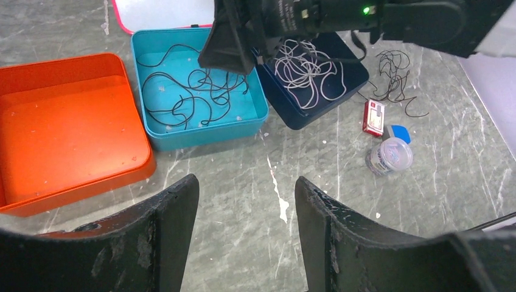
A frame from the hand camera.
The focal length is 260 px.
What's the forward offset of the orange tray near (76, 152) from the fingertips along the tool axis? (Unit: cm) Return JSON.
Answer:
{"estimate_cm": 14.6}
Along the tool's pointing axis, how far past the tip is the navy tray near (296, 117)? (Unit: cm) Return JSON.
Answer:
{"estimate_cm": 23.9}
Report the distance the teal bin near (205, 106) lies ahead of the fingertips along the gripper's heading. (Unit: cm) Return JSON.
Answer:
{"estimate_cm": 25.5}
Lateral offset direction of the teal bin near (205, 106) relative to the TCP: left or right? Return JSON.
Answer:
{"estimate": "left"}
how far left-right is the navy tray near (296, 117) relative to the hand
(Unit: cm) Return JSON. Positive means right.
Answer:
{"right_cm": 7.0}
